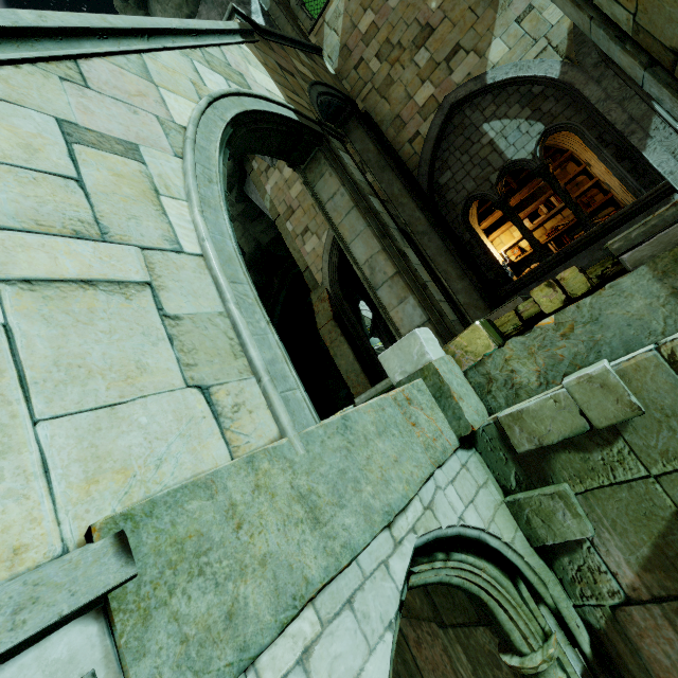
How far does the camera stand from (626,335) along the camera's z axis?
2932 millimetres

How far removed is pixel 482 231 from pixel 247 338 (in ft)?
37.3

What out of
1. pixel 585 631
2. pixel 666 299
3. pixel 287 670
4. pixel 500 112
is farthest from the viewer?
pixel 500 112

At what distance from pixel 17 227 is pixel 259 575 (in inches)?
81.7

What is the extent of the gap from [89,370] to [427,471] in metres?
2.39

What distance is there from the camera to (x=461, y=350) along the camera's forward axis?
12.4ft

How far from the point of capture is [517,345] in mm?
3457

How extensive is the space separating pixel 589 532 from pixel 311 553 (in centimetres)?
276

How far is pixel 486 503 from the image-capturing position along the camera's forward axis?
3.16 metres

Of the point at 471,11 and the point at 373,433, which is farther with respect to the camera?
the point at 471,11

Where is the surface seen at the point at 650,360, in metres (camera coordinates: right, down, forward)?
(2.51, 0.17, 2.73)

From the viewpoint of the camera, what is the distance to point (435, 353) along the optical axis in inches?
145

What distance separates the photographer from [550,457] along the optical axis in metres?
3.23

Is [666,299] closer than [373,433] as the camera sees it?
No

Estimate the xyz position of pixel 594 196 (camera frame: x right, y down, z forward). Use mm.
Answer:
(7464, -4157, 9891)

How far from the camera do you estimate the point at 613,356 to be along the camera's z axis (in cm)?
300

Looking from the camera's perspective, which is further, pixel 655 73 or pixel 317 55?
pixel 317 55

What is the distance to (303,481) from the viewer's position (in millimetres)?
1951

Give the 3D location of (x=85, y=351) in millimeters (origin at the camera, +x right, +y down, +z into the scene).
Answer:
(-1205, 58, 1610)

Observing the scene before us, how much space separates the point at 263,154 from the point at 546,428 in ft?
17.7

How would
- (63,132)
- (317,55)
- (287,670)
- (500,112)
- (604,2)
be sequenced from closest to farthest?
1. (287,670)
2. (63,132)
3. (604,2)
4. (500,112)
5. (317,55)

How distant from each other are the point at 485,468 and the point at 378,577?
6.70 feet

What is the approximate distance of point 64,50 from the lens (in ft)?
8.55
